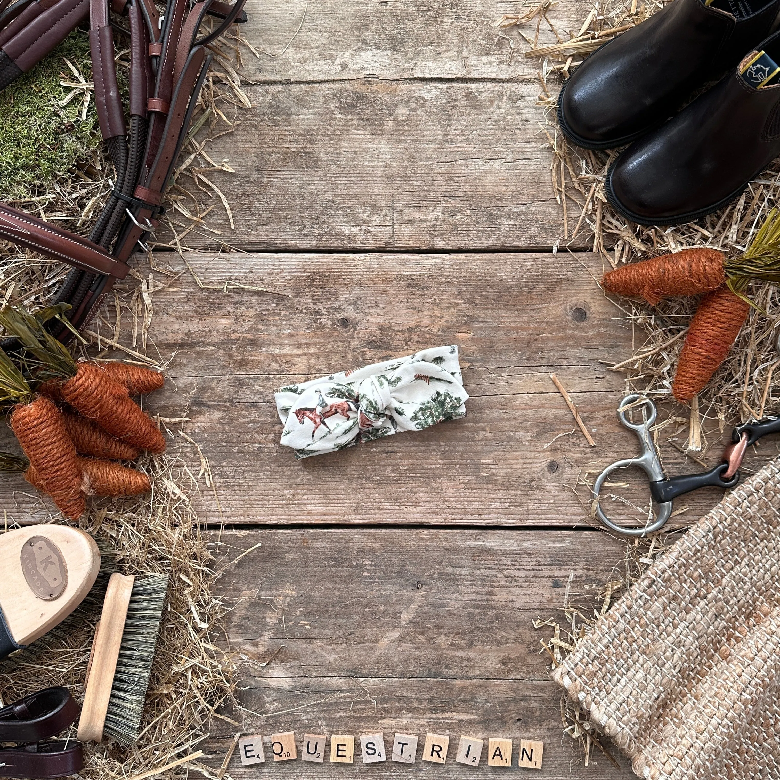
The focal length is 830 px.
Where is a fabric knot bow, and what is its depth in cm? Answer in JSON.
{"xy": [372, 402], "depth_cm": 61.4}
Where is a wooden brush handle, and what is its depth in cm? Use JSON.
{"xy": [105, 657], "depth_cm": 60.4}
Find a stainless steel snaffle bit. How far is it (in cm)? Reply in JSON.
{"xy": [657, 471], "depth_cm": 63.0}
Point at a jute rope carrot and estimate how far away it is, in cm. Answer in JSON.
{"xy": [102, 478], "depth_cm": 60.3}
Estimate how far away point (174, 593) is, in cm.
63.3
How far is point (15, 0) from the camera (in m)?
0.605
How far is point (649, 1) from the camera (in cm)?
62.8
